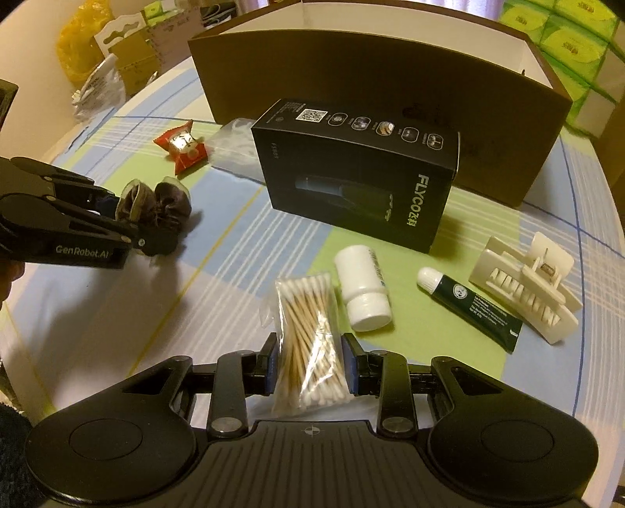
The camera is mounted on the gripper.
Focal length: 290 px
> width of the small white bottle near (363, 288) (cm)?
2.5 centimeters
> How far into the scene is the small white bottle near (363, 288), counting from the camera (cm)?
16.0 centimeters
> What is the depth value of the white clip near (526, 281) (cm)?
14.2 centimeters
